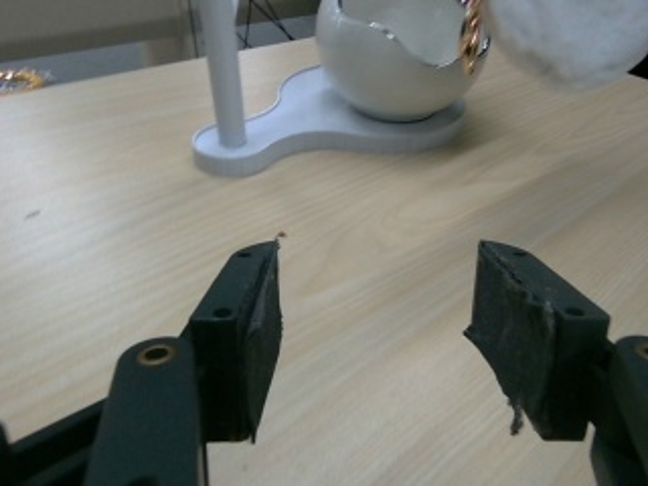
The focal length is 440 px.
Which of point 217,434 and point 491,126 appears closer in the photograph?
point 217,434

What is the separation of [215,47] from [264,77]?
188 millimetres

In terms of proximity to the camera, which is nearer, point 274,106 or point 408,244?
point 408,244

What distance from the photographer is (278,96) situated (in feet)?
1.252

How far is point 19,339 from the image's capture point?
0.203 metres

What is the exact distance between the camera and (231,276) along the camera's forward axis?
0.281 ft

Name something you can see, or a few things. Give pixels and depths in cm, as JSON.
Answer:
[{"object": "tabletop", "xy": [65, 233], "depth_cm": 26.0}]

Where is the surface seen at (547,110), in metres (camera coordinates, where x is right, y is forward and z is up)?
(0.218, 0.416, 0.129)

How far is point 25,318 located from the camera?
212 millimetres

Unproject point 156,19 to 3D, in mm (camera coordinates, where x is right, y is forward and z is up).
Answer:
(-556, 1482, 747)

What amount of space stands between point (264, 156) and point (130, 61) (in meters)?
2.039

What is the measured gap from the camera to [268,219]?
276mm

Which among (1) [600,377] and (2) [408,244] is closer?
(1) [600,377]

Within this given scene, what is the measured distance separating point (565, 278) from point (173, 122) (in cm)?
31.7

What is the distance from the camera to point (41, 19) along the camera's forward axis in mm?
1312

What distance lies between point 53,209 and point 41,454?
25.5 centimetres

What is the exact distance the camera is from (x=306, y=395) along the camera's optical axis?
0.608ft

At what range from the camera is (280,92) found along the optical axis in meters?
0.394
